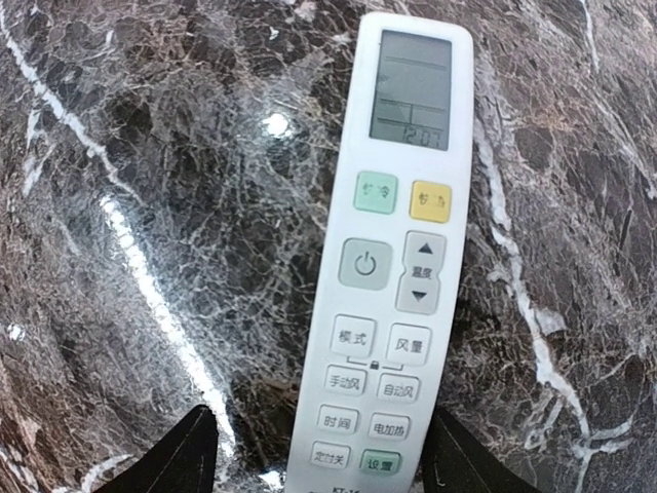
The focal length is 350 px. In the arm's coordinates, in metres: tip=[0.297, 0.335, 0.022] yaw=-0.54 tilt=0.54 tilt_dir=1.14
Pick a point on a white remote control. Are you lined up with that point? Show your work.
White remote control: at (395, 233)
Spot straight below the gripper: (320, 426)
Gap right in the image ≈ 0.020 m
Gap up in the image ≈ 0.054 m
Image right, in the arm's axes = (cos(yaw), sin(yaw)) = (cos(-0.54), sin(-0.54)) = (0.858, -0.514)
Image up, in the arm's axes = (-sin(yaw), cos(yaw)) = (0.514, 0.858)
Move = gap right × image right + gap up × image up = 0.020 × (0.858, -0.514) + 0.054 × (0.514, 0.858) = (0.045, 0.036) m
Goal = tip + move = (0.297, 0.335) + (0.045, 0.036) = (0.342, 0.371) m
Length of the move = √(0.045² + 0.036²) = 0.058 m
Lined up (within 0.02 m)? 0.058 ≥ 0.02, so no
